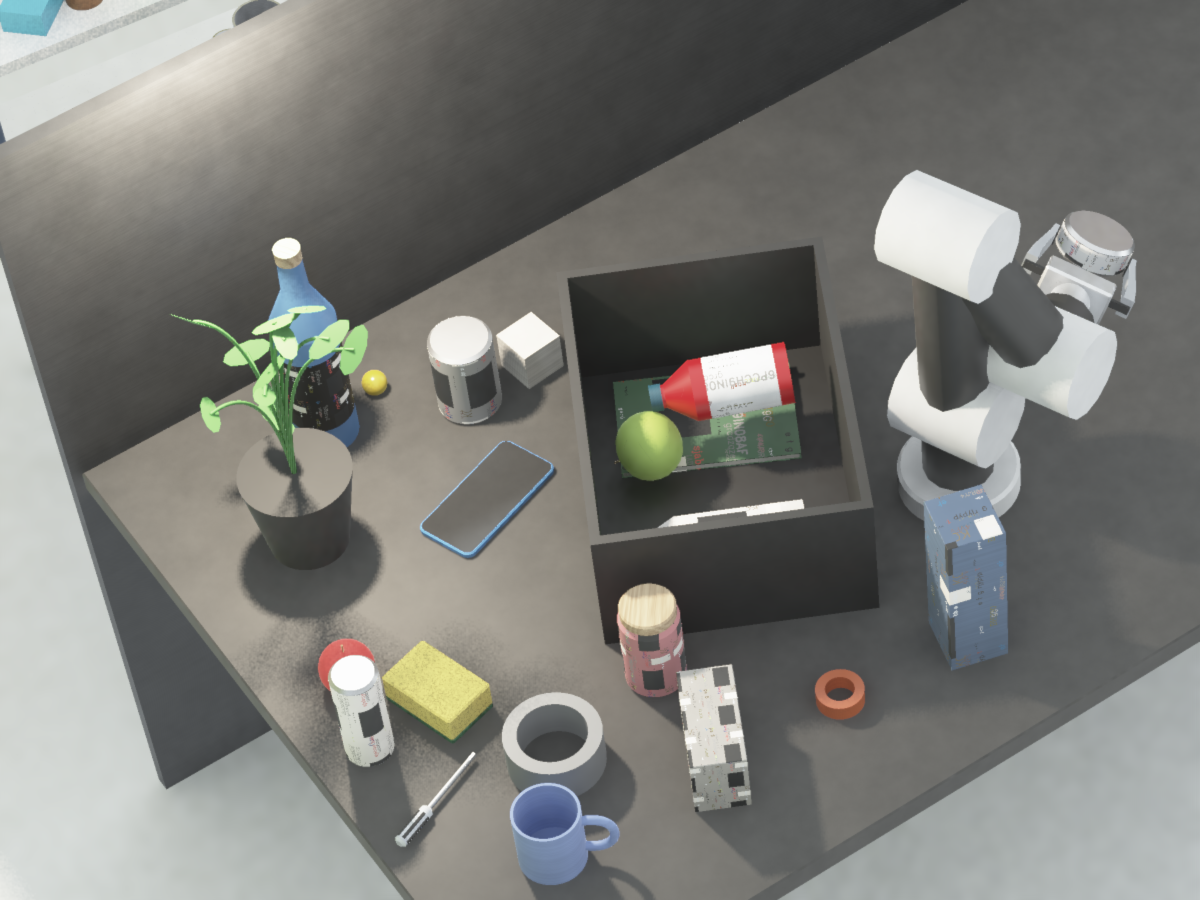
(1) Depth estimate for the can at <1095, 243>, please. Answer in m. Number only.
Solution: 4.27
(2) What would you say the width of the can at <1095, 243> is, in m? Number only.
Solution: 0.08
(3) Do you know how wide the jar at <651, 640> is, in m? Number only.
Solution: 0.06
